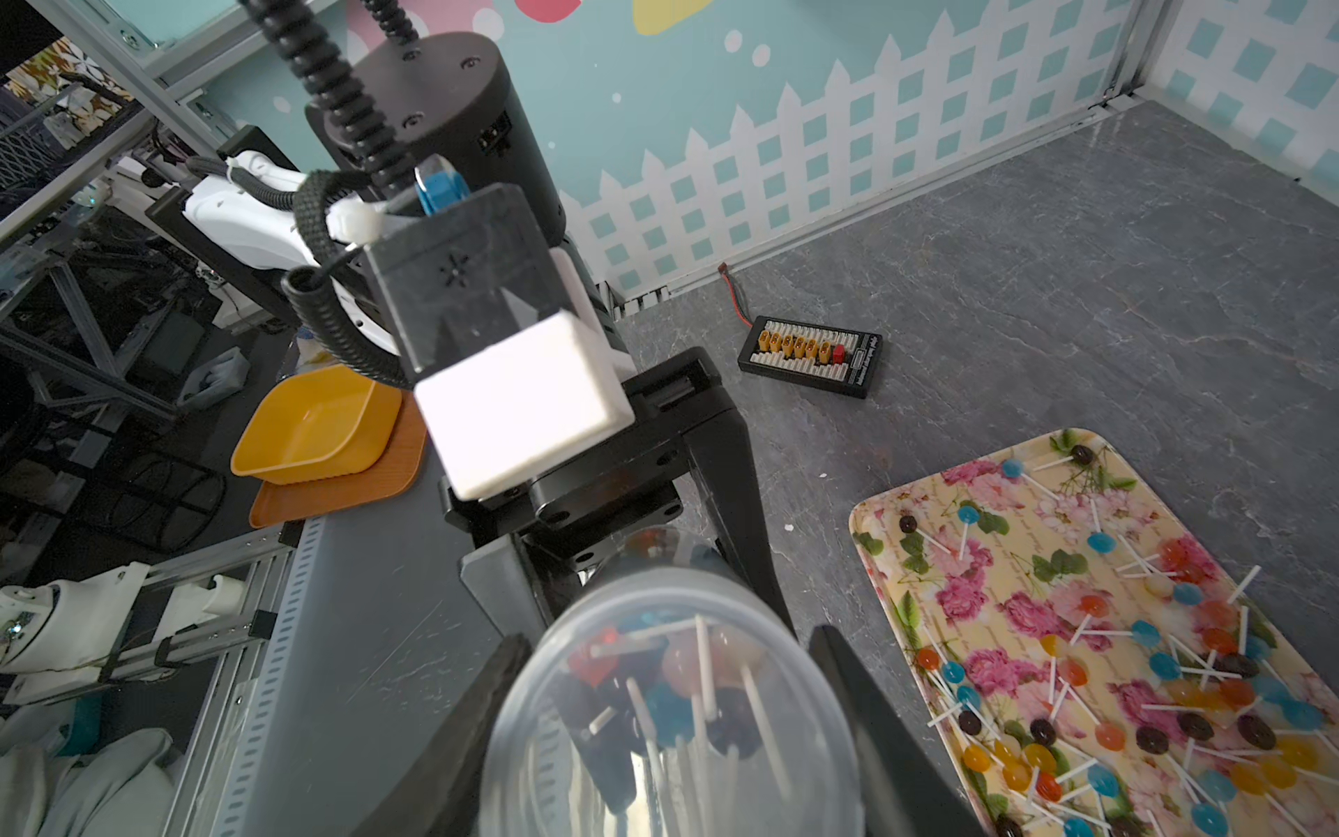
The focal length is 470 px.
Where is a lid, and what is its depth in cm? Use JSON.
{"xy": [750, 768], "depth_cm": 7.2}
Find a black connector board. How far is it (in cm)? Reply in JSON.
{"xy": [811, 356], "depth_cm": 51.6}
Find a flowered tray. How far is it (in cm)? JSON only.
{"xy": [978, 605], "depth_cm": 36.6}
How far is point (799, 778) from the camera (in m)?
0.06
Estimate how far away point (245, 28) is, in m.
0.43
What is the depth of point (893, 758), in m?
0.06
